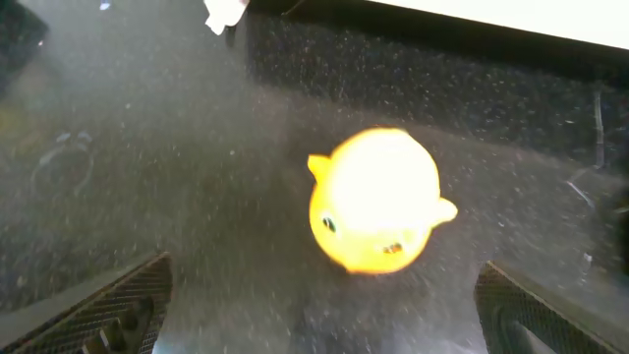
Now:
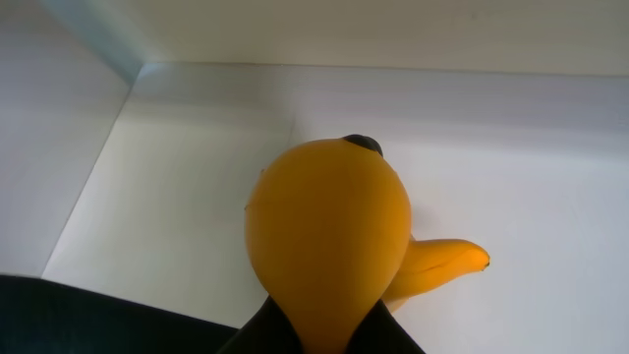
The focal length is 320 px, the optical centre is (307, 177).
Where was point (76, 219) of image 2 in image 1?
out of view
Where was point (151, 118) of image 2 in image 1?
out of view
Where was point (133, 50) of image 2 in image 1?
out of view
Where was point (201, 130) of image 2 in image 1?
out of view
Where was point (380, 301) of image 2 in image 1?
on the gripper
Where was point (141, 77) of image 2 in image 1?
out of view
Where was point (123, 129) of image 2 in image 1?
out of view
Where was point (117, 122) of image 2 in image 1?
out of view
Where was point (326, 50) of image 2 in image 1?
out of view
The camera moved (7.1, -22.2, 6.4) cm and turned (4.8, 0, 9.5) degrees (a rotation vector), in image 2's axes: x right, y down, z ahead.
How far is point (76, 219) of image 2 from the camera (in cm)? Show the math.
In image 1: out of view, so can't triangulate
Estimated depth: about 24.2 cm
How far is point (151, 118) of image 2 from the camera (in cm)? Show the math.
In image 1: out of view, so can't triangulate
Estimated depth: about 26.7 cm
